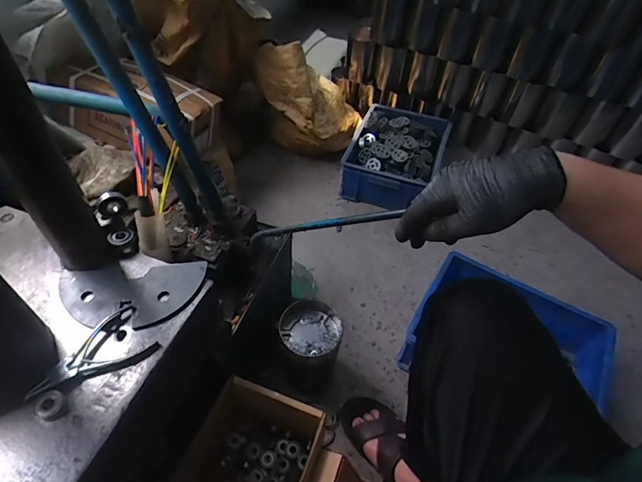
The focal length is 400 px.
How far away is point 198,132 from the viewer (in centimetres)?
105.9

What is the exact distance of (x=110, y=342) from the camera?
0.493 meters

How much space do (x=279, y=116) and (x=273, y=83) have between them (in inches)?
5.35

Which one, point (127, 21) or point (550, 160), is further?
point (127, 21)

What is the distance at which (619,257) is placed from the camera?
0.410 metres

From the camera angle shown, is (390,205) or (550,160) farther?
(390,205)

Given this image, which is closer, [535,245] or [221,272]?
[221,272]

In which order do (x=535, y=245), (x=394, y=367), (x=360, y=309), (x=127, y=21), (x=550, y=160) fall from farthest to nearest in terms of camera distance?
(x=535, y=245)
(x=360, y=309)
(x=394, y=367)
(x=127, y=21)
(x=550, y=160)

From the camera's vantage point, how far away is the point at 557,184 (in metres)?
0.363

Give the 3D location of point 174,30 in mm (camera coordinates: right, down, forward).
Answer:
(-388, -559, 1052)

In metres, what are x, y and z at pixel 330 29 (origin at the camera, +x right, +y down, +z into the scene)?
(0.059, -1.315, 2.469)

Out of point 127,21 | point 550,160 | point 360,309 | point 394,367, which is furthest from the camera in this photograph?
point 360,309

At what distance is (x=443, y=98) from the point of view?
1.680 meters

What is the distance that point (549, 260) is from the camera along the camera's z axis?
3.984 feet

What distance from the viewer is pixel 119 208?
0.578 m

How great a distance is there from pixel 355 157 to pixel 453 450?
1026mm

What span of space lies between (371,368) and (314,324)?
9.37 inches

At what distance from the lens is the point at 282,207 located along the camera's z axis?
1.261 meters

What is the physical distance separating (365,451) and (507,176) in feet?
2.221

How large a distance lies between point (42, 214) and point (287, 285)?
567 millimetres

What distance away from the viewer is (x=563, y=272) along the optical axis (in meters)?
1.184

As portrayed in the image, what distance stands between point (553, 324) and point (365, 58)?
46.76 inches

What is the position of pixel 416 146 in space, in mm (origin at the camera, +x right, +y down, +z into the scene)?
(324, -321, 1350)
